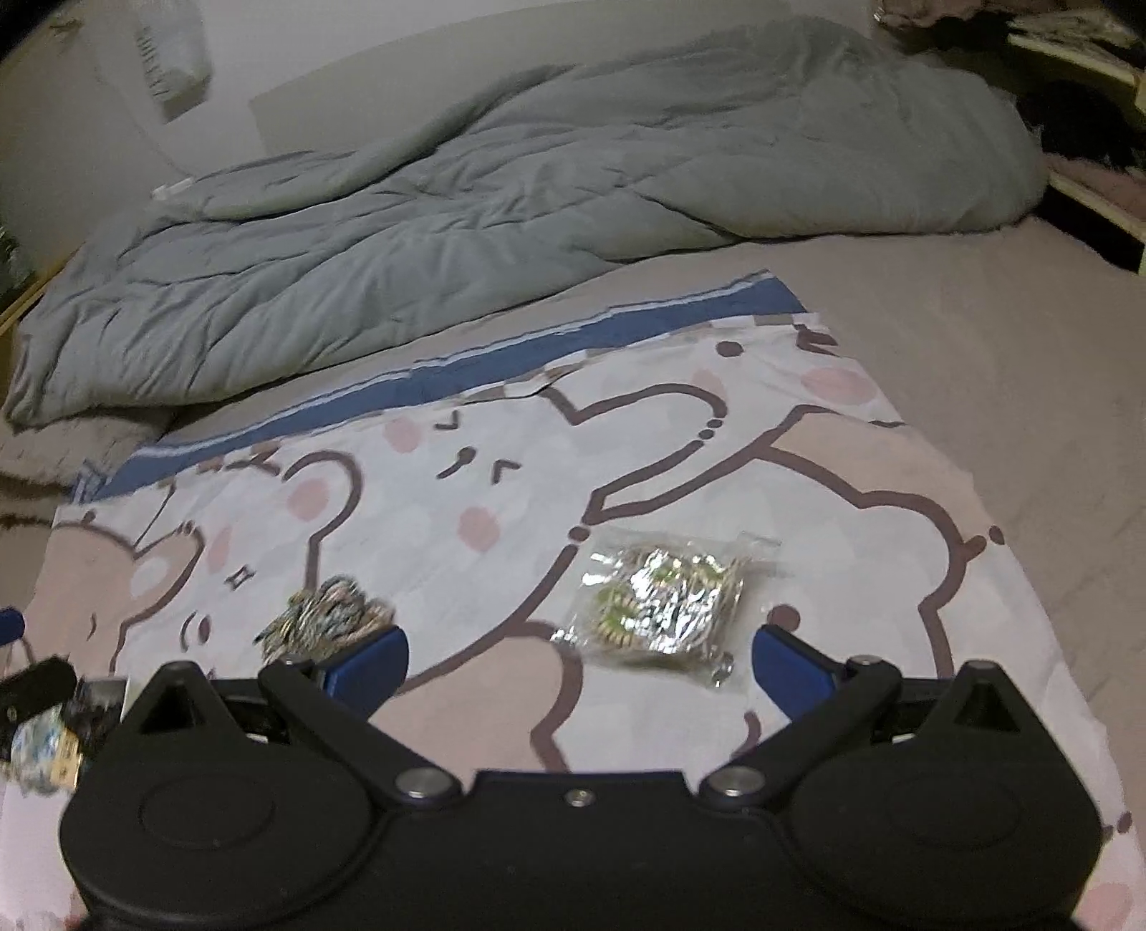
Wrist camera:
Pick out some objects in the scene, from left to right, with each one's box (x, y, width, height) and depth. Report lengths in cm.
- grey comforter: [5, 18, 1039, 406], 59.1 cm
- white cartoon print blanket: [27, 315, 1097, 511], 39.1 cm
- clear plastic packet: [554, 528, 222, 160], 28.2 cm

